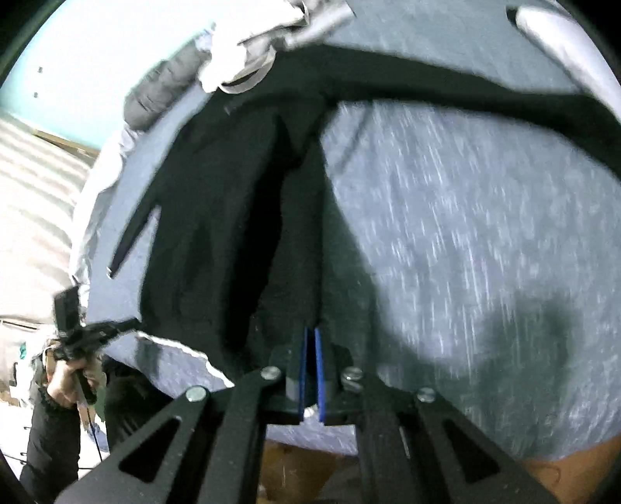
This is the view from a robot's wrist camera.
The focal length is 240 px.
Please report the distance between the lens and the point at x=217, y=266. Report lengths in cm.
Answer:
21.9
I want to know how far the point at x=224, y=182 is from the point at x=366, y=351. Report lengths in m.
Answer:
0.269
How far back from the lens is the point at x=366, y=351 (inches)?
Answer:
5.9
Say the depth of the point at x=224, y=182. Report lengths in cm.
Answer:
29.3
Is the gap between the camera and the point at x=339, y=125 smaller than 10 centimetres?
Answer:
no
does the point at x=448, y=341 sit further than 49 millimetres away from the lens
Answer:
yes
